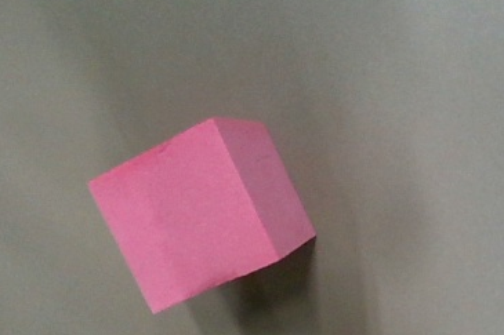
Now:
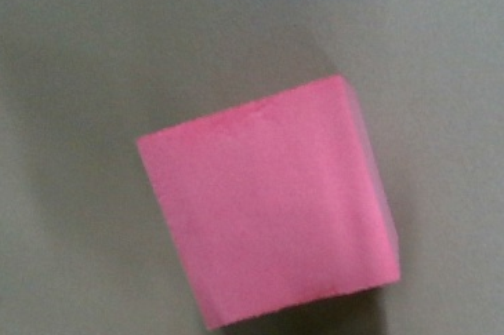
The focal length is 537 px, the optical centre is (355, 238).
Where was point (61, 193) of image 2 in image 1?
[66, 231]
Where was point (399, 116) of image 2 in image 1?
[302, 138]
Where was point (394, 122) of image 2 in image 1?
[299, 143]
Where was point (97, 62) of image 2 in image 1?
[79, 129]
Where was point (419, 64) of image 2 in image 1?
[310, 95]
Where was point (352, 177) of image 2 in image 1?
[234, 190]
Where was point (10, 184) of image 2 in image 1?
[30, 228]
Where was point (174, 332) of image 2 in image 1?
[160, 330]
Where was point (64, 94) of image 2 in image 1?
[59, 156]
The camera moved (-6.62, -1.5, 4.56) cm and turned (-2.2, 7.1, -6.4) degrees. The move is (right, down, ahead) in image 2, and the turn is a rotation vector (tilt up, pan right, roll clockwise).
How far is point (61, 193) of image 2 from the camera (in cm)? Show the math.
Match in image 1: (66, 231)
Lens distortion: small
Without the rotation = (66, 231) rotated by (2.2, -7.1, 6.4) degrees = (-23, 170)
Disparity in x = -23 - 61 = -84 px
Pixels from centre = -23 - 355 = -378 px
Depth = (focal length × move right - pixels from centre × move ahead) / disparity = (537 × (-6.62) - (-378) × 4.56) / (-84) = (-3554.94 - (-1723.68)) / (-84) = -1831.26 / (-84) = 21.8 cm
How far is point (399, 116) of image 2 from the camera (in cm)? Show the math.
Match in image 1: (302, 138)
Lens distortion: small
Without the rotation = (302, 138) rotated by (2.2, -7.1, 6.4) degrees = (246, 105)
Disparity in x = 246 - 399 = -153 px
Pixels from centre = 246 - 355 = -109 px
Depth = (focal length × move right - pixels from centre × move ahead) / disparity = (537 × (-6.62) - (-109) × 4.56) / (-153) = (-3554.94 - (-497.04)) / (-153) = -3057.9 / (-153) = 20.0 cm
